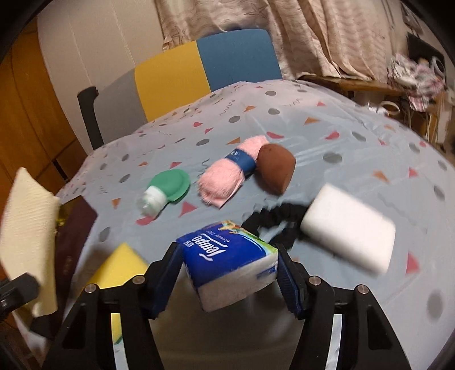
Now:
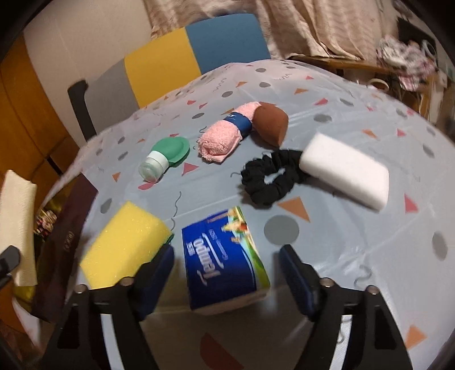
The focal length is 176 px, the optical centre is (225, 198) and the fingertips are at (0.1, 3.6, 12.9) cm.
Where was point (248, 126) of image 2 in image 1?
[252, 166]
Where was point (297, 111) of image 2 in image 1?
[306, 147]
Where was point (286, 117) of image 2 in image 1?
[293, 160]
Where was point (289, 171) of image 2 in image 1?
[289, 228]
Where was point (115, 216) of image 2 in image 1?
[111, 256]
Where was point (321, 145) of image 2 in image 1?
[327, 203]
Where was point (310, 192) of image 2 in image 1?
[310, 253]
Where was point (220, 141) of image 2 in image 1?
[221, 186]
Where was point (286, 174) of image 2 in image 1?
[286, 233]
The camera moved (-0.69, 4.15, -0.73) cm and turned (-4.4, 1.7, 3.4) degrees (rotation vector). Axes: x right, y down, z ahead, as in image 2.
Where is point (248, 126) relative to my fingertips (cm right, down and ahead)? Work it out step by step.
Same point in image 1: (252, 166)
Lens distortion: too large to triangulate
Depth ≈ 23.7 cm
Right of the camera ≈ 3.3 cm
Down from the camera ≈ -10.4 cm
From the fingertips = (right, down, depth) - fingertips = (3.3, -10.4, 23.7) - (0.1, 3.6, 12.9) = (3.2, -14.0, 10.8) cm
Between the fingers? no
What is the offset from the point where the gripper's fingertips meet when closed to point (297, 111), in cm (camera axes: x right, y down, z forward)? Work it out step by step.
Same point in image 1: (306, 147)
Lens distortion: too large to triangulate
Depth ≈ 25.9 cm
Right of the camera ≈ 12.5 cm
Down from the camera ≈ -15.2 cm
From the fingertips = (right, down, depth) - fingertips = (12.5, -15.2, 25.9) - (0.1, 3.6, 12.9) = (12.4, -18.8, 13.0) cm
Between the fingers? no
